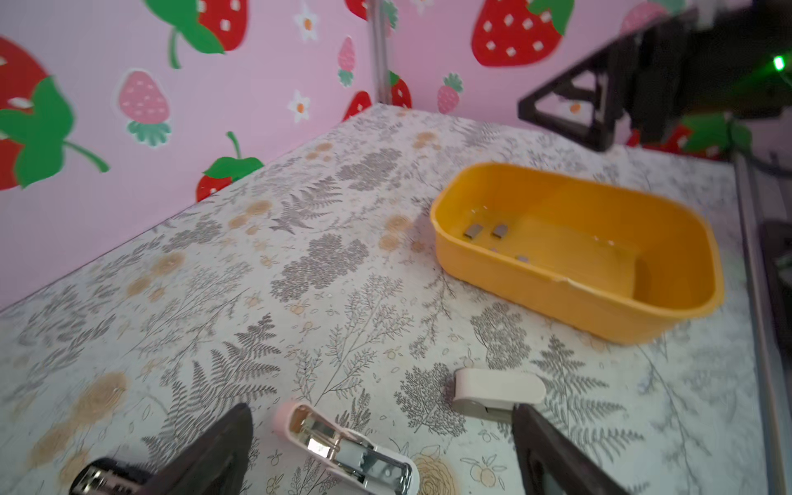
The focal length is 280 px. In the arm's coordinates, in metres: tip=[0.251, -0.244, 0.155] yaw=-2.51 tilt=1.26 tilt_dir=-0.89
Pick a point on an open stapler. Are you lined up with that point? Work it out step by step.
Open stapler: pixel (342, 450)
Going straight down, the gripper lands at: (412, 494)
Gap right in the image ≈ -0.049 m
Gap up in the image ≈ 0.023 m
Image right, in the arm's axes = (cos(yaw), sin(yaw)) = (cos(-2.51), sin(-2.51)) = (-0.807, -0.590)
Image up, in the arm's axes = (-sin(yaw), cos(yaw)) = (0.590, -0.807)
Move = gap right × image right + gap up × image up = -0.049 × (-0.807, -0.590) + 0.023 × (0.590, -0.807) = (0.053, 0.010) m
Target = tip + move = (0.251, -0.244) + (0.053, 0.010) = (0.304, -0.234) m
Length of the move = √(0.053² + 0.010²) = 0.054 m
Lined up (within 0.02 m)? 0.054 ≥ 0.02, so no
